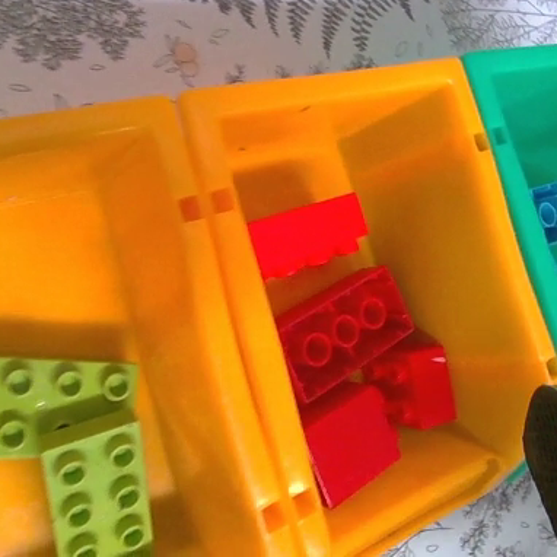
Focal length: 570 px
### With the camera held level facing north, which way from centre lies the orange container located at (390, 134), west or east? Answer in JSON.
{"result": "east"}

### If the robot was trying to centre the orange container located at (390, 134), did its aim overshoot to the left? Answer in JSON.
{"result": "yes"}

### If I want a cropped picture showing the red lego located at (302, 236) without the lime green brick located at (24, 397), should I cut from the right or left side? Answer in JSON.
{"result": "left"}

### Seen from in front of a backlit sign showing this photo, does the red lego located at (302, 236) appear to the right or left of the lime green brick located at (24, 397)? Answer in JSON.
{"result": "right"}

